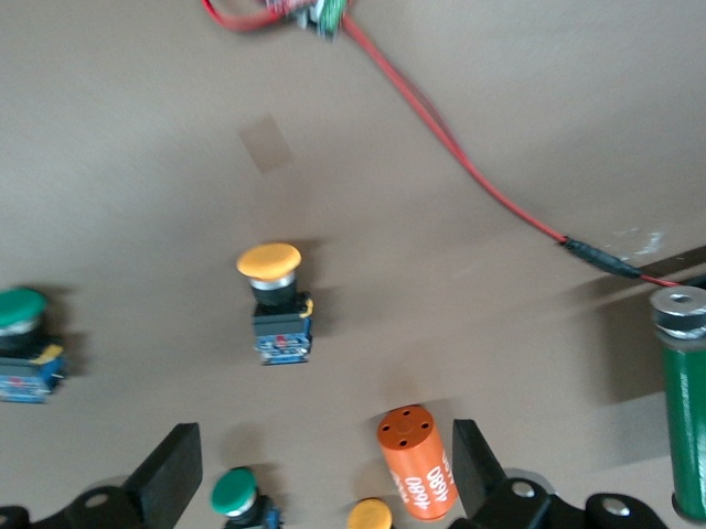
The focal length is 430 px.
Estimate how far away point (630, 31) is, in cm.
23.4
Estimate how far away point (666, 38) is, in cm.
23.5
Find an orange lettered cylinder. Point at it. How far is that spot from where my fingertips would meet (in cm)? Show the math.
Where the fingertips would meet: pixel (329, 430), depth ≈ 16.4 cm
Orange lettered cylinder: pixel (417, 475), depth ≈ 31.3 cm
Forward = object depth - fingertip depth = 31.3 - 16.4 = 14.9 cm
Right of the fingertips ≈ 5.5 cm
Down from the fingertips ≈ 9.0 cm
Total distance = sqrt(forward^2 + right^2 + down^2) = sqrt(14.9^2 + 5.5^2 + 9.0^2) = 18.3 cm
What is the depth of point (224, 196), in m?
0.27
